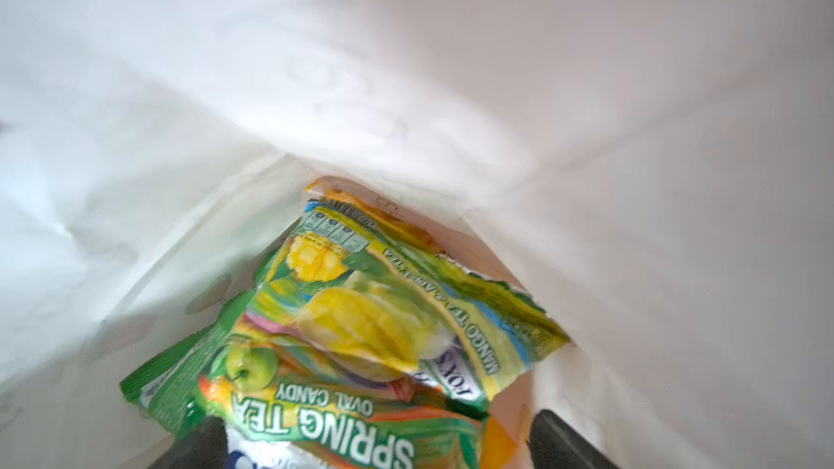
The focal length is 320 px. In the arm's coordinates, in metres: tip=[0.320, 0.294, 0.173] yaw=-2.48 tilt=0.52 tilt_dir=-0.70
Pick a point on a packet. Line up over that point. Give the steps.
Packet: pixel (351, 366)
Where the gripper would land: (380, 401)
Error right in the picture ≈ -0.012 m
Error up in the picture ≈ 0.009 m
Picture right, in the arm's axes = (cos(yaw), sin(yaw)) = (cos(-2.48), sin(-2.48)) = (-0.789, -0.614)
Picture up, in the arm's axes = (-sin(yaw), cos(yaw)) = (0.614, -0.789)
Move = error right × picture right + error up × picture up = -0.012 × (-0.789, -0.614) + 0.009 × (0.614, -0.789) = (0.015, 0.000) m
Goal = tip + move = (0.320, 0.294) + (0.015, 0.000) = (0.335, 0.294) m
Distance to move = √(0.015² + 0.000²) = 0.015 m
Lined up already (within 0.02 m)? 0.015 < 0.02, so yes
